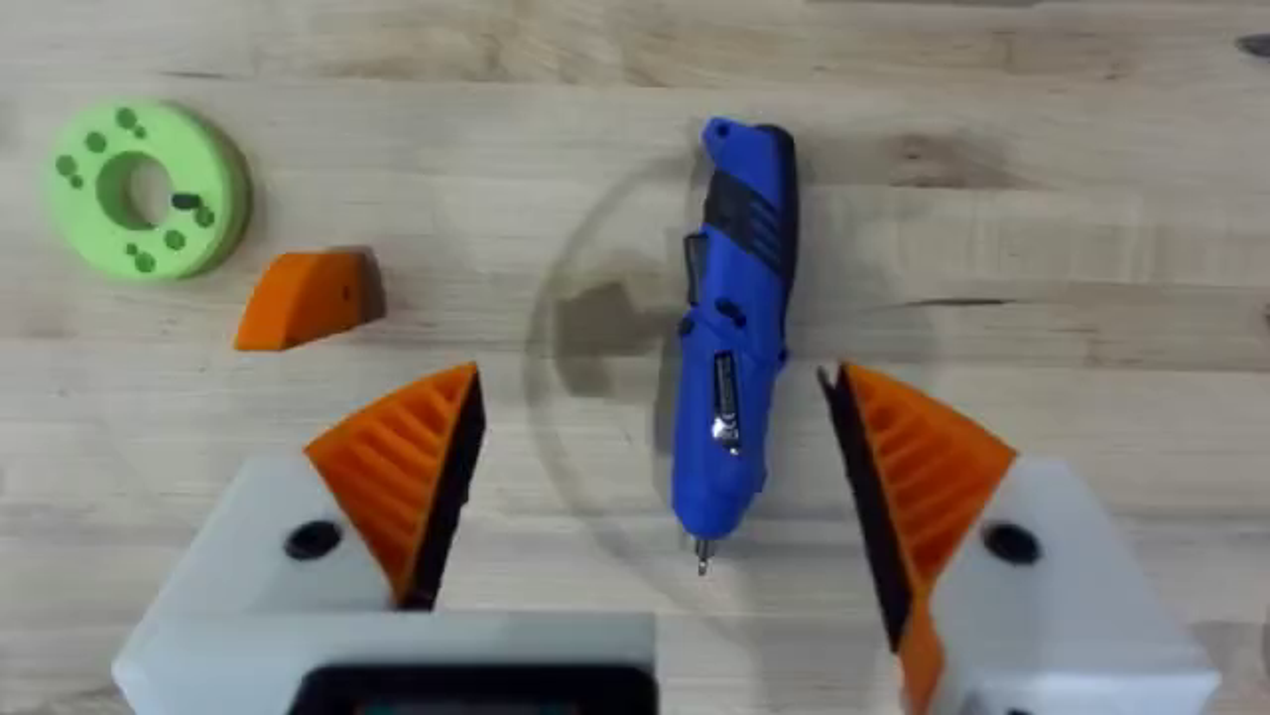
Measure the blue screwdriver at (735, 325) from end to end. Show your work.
True size ≈ 19.8 cm
Opposite edges: (721, 538), (749, 126)
Apparent size = sqrt((749 - 721)^2 + (538 - 126)^2) = 413 px
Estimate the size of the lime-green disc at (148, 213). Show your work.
True size ≈ 8.5 cm
Opposite edges: (148, 102), (148, 279)
Apparent size = 279 - 102 = 177 px
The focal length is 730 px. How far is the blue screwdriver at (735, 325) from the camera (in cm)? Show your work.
Depth = focal length * true size / apparent size = 730 * 19.8 / 413 = 35.0 cm
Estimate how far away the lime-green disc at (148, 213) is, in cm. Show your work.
Depth = focal length * true size / apparent size = 730 * 8.5 / 177 = 35.1 cm
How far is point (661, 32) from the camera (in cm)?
36.2
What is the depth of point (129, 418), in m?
0.390
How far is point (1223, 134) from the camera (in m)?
0.368
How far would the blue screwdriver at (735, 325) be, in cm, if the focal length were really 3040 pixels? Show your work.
Depth = focal length * true size / apparent size = 3040 * 19.8 / 413 = 145.7 cm
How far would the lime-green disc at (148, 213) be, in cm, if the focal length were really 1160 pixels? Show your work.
Depth = focal length * true size / apparent size = 1160 * 8.5 / 177 = 55.7 cm
